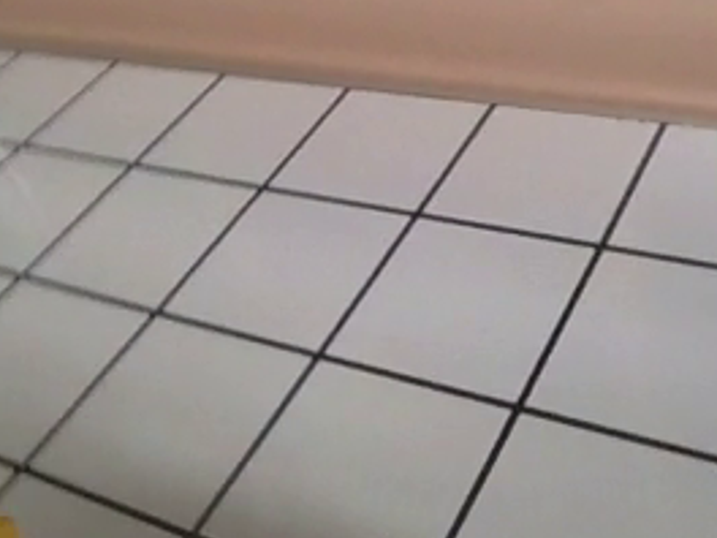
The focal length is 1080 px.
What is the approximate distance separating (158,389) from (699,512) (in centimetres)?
24.6

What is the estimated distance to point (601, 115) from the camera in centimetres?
57.9

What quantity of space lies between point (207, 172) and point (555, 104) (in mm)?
205

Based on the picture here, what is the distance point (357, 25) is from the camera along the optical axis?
67.2 centimetres

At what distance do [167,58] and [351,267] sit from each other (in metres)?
0.29

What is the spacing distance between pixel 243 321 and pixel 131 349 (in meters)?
0.06

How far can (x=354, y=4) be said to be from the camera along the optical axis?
2.169 feet

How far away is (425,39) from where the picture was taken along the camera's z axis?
2.136ft

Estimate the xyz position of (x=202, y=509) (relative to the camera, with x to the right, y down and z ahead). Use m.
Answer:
(-0.063, 0.097, 0.451)

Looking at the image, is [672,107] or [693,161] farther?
[672,107]

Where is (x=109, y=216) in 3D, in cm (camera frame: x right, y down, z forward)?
(-14.3, -3.2, 62.4)

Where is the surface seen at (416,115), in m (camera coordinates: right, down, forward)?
(0.034, -0.090, 0.620)

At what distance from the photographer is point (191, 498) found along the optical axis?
456 mm

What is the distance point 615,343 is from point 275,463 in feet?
0.50

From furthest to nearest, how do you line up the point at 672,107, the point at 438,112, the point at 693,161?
the point at 438,112, the point at 672,107, the point at 693,161

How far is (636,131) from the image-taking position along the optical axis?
0.56 meters

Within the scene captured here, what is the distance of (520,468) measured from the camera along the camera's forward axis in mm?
425

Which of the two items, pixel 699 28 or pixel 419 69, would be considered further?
pixel 419 69

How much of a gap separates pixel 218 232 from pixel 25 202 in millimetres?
147

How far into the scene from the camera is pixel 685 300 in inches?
18.36

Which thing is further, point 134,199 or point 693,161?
point 134,199

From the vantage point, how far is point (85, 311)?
22.21 inches

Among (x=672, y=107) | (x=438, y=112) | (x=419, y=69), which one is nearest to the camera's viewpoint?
(x=672, y=107)
